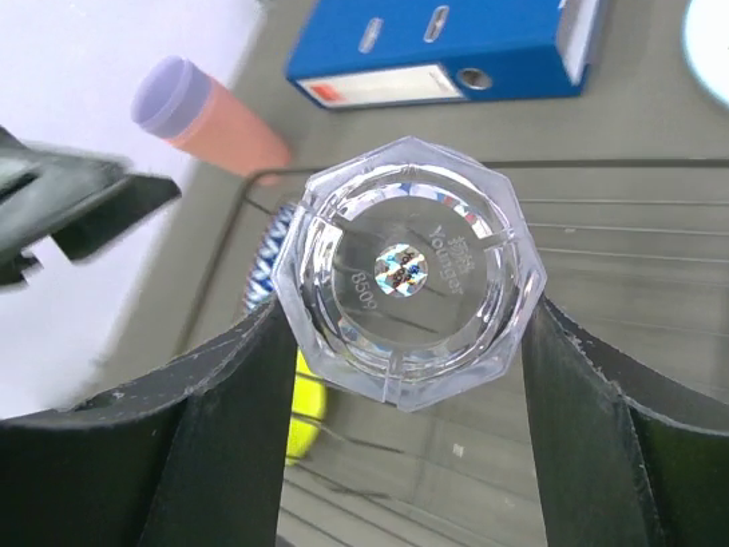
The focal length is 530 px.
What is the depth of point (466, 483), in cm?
37.1
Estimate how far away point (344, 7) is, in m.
0.566
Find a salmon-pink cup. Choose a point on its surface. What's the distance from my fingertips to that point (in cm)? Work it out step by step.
Where the fingertips would meet: pixel (414, 301), depth ~ 14.9 cm
Salmon-pink cup: pixel (182, 106), depth ~ 51.6 cm
Ahead = object depth - fingertip depth = 51.6 - 14.9 = 36.7 cm
Right of the fingertips ~ -23.9 cm
Down from the fingertips ~ -14.3 cm
Total distance = sqrt(ahead**2 + right**2 + down**2) = sqrt(36.7**2 + (-23.9)**2 + (-14.3)**2) = 46.1 cm
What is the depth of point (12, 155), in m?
0.221
